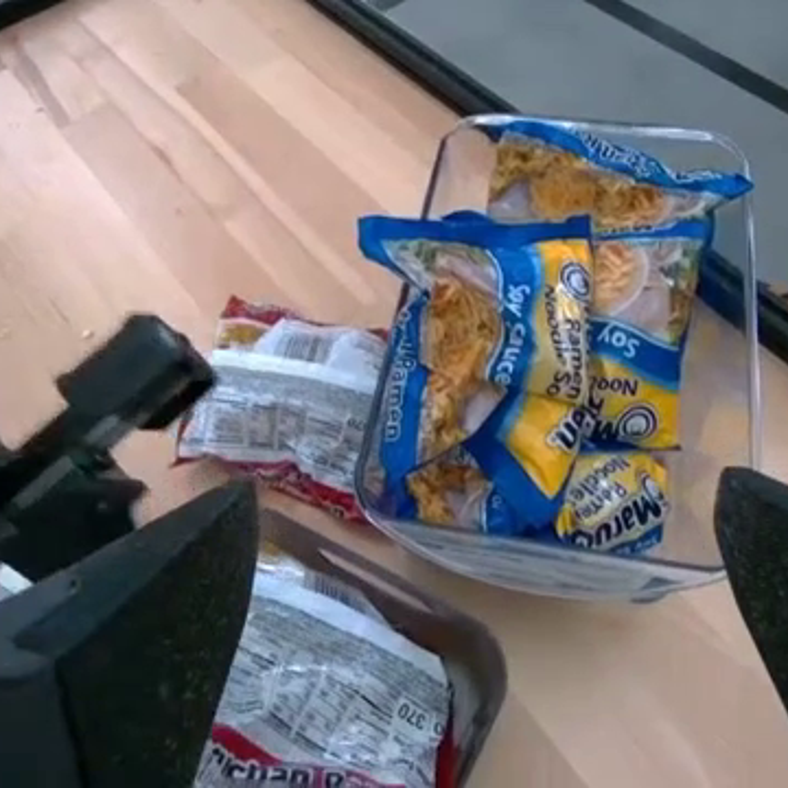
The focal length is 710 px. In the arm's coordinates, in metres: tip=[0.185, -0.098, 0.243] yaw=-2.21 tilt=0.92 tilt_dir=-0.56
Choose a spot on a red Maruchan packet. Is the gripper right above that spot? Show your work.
Red Maruchan packet: pixel (279, 419)
Spot straight below the gripper: (502, 728)
Error right in the picture: about -0.107 m
Error up in the picture: about 0.142 m
Picture right, in the arm's axes = (cos(yaw), sin(yaw)) = (cos(-2.21), sin(-2.21)) = (-0.597, -0.803)
Picture up, in the arm's axes = (-sin(yaw), cos(yaw)) = (0.803, -0.597)
Move = error right * picture right + error up * picture up = -0.107 * (-0.597, -0.803) + 0.142 * (0.803, -0.597) = (0.178, 0.001) m
Target = tip + move = (0.185, -0.098) + (0.178, 0.001) = (0.363, -0.097) m
Distance to move = sqrt(0.178^2 + 0.001^2) = 0.178 m
Lined up (within 0.02 m)? 0.178 >= 0.02, so no
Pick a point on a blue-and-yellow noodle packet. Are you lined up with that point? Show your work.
Blue-and-yellow noodle packet: pixel (633, 375)
Spot straight below the gripper: (502, 728)
Error right in the picture: about 0.068 m
Error up in the picture: about 0.137 m
Picture right, in the arm's axes = (cos(yaw), sin(yaw)) = (cos(-2.21), sin(-2.21)) = (-0.597, -0.803)
Picture up, in the arm's axes = (-sin(yaw), cos(yaw)) = (0.803, -0.597)
Move = error right * picture right + error up * picture up = 0.068 * (-0.597, -0.803) + 0.137 * (0.803, -0.597) = (0.069, -0.136) m
Target = tip + move = (0.185, -0.098) + (0.069, -0.136) = (0.254, -0.234) m
Distance to move = sqrt(0.069^2 + (-0.136)^2) = 0.153 m
Lined up (within 0.02 m)? 0.153 >= 0.02, so no
